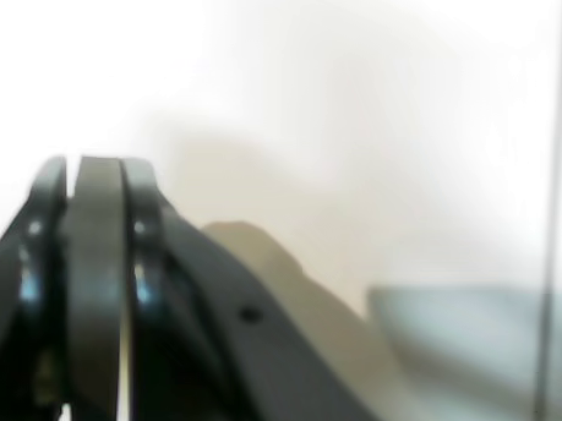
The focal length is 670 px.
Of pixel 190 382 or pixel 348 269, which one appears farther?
pixel 348 269

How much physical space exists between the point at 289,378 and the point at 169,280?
0.025 meters

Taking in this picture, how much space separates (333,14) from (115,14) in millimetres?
54

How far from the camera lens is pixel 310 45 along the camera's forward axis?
0.162 m

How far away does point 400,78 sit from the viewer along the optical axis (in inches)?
6.27

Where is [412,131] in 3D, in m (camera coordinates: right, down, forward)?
(0.027, -0.017, 0.160)

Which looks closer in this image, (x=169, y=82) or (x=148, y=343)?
(x=148, y=343)

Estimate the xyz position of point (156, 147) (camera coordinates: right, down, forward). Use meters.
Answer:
(-0.032, -0.016, 0.173)

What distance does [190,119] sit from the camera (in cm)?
17.0

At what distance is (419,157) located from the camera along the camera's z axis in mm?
161

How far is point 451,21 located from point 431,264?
52 millimetres

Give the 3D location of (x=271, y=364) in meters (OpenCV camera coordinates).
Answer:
(-0.001, 0.017, 0.076)

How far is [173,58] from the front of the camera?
169 millimetres

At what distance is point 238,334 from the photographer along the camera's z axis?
79mm

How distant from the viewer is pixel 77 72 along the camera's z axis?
17.5 cm

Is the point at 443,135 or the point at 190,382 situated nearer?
the point at 190,382

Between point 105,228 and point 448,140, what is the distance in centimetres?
9.0

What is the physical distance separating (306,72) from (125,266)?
0.284 feet

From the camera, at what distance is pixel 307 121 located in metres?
0.164

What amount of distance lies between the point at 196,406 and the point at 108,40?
0.385 ft

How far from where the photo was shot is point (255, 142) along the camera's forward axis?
0.549 ft
